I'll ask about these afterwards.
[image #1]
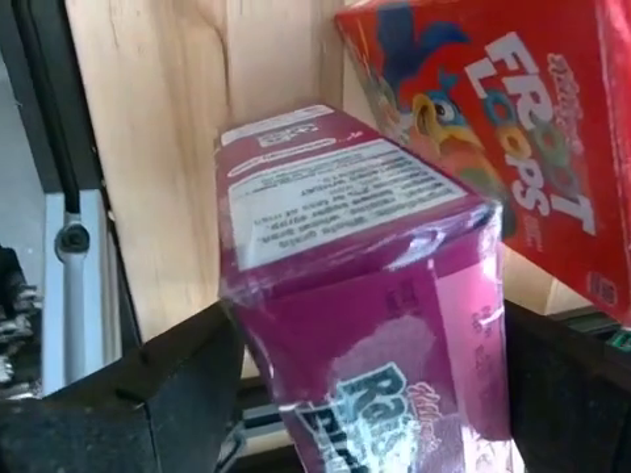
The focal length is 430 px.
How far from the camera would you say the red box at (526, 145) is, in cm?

8.9 cm

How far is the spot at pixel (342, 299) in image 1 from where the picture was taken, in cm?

6.5 cm

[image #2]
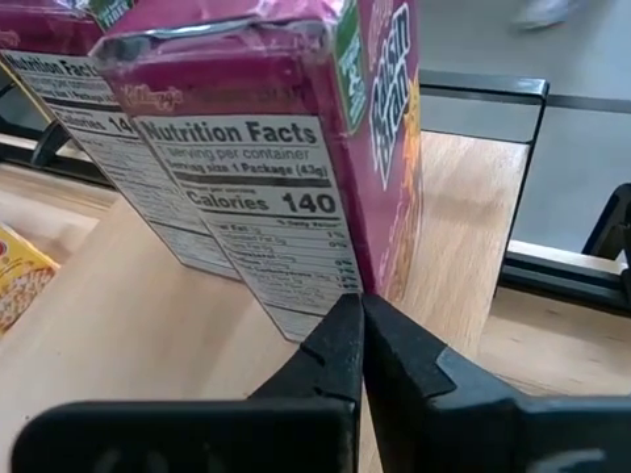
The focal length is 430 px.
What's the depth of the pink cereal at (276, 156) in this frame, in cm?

7.7 cm

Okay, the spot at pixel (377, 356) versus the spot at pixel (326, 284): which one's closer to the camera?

the spot at pixel (377, 356)

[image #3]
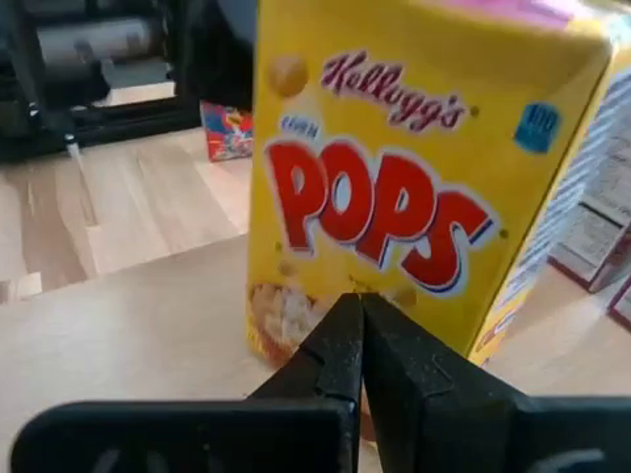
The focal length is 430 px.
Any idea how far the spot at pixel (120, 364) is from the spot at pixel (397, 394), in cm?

11.9 cm

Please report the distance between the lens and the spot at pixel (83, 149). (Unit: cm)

54.6 cm

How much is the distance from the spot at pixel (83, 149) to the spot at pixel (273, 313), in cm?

51.5 cm

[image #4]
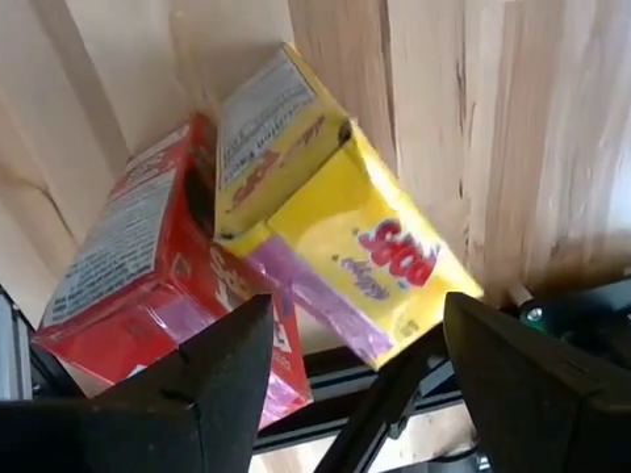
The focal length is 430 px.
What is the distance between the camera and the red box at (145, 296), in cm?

10.6 cm

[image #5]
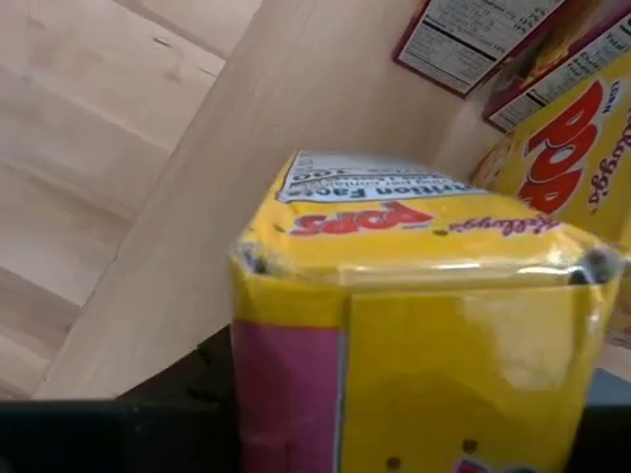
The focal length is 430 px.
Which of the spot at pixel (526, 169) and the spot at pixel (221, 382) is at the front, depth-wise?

the spot at pixel (221, 382)

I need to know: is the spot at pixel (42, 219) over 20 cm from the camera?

yes

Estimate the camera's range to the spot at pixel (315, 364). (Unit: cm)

5.2 cm

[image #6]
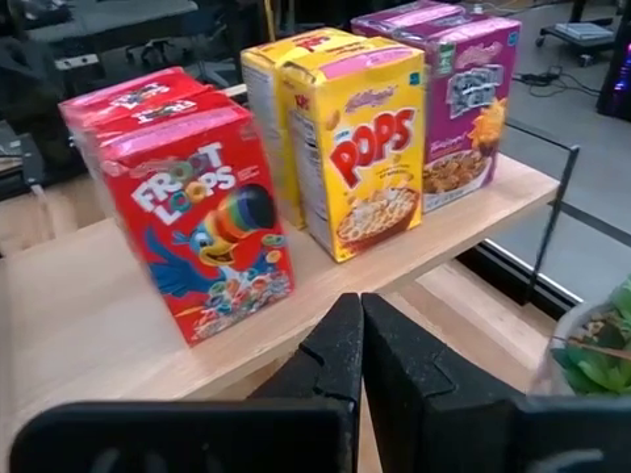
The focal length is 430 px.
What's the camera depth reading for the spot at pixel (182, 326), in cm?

23.5 cm

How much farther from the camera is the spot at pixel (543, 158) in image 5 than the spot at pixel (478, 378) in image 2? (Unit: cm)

6.0 cm

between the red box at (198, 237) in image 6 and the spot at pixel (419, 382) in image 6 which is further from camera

the red box at (198, 237) in image 6

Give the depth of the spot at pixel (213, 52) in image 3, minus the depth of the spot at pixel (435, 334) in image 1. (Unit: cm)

12.0 cm

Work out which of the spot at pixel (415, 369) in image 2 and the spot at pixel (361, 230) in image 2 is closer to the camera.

the spot at pixel (415, 369) in image 2

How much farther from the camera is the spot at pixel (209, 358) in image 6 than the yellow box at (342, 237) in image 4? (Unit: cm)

13.7 cm

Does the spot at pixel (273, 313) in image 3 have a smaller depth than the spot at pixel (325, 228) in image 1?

no

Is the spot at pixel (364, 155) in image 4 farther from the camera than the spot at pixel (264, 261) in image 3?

no

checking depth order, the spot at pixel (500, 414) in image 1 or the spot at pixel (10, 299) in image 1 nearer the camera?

the spot at pixel (500, 414) in image 1

